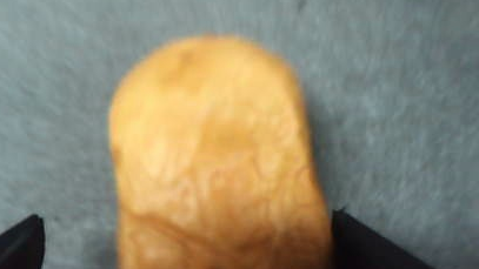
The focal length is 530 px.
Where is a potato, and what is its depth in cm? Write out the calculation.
Position in the image: (219, 224)
Opposite edges: (118, 222), (326, 207)
Span in pixels = √((326 - 118)² + (222 - 207)²) = 209 px
True span ≈ 4.1 cm
Depth = focal length · true span / span in pixels = 530 · 4.1 / 209 = 10.4 cm
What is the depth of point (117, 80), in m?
0.161
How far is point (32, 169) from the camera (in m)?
0.154
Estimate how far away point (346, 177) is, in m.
0.160
